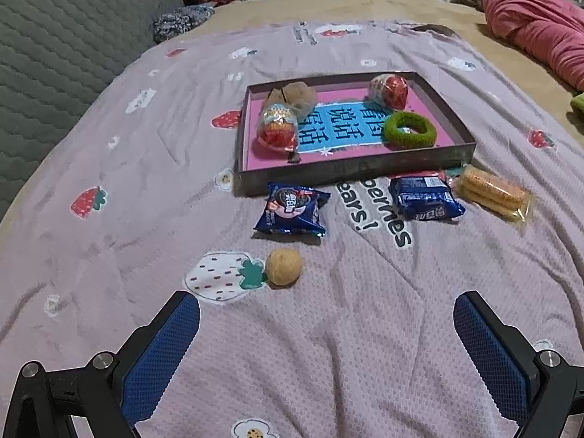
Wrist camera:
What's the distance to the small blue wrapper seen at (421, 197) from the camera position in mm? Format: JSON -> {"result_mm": 301}
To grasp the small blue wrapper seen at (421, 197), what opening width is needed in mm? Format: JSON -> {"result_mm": 64}
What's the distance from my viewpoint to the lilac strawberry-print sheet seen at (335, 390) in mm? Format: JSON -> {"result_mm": 193}
